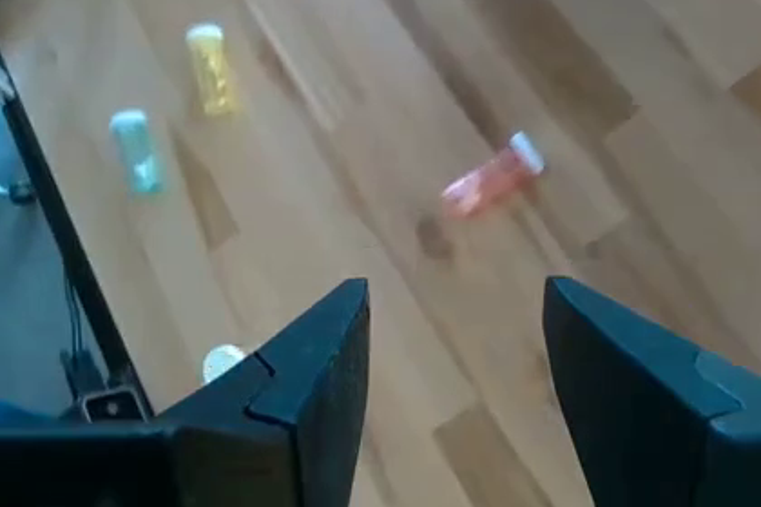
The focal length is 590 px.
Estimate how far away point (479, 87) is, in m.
0.389
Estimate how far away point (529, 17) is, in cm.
38.5
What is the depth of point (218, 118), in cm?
45.3
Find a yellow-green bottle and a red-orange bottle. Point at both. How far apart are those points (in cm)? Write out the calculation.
Yellow-green bottle: pixel (203, 37), depth ≈ 44.8 cm
Red-orange bottle: pixel (513, 169), depth ≈ 37.3 cm
Difference across the image ≈ 24.7 cm
Depth difference = 44.8 - 37.3 = 7.5 cm
Distance = √(difference across the image² + depth difference²) = √(24.7² + 7.5²) = 25.8 cm
